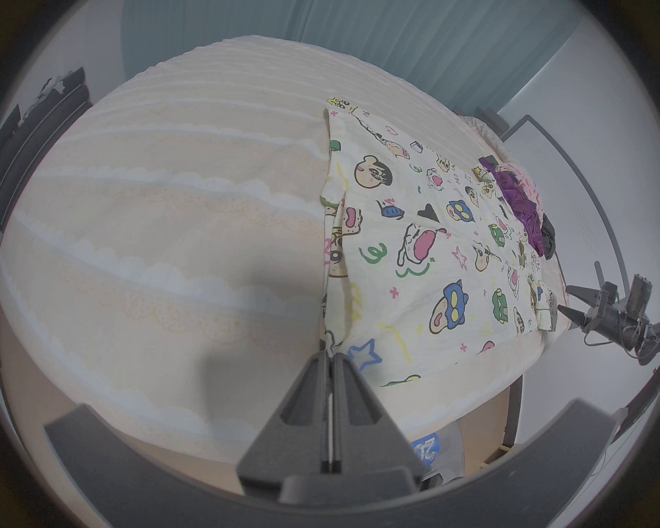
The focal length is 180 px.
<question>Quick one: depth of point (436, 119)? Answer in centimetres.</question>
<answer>46.0cm</answer>
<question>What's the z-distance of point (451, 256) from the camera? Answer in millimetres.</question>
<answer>136mm</answer>
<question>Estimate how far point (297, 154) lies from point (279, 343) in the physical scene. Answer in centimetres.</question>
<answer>16.1cm</answer>
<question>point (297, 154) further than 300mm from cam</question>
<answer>No</answer>
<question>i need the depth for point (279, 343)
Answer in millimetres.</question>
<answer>92mm</answer>
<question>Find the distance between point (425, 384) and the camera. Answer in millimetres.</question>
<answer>106mm</answer>
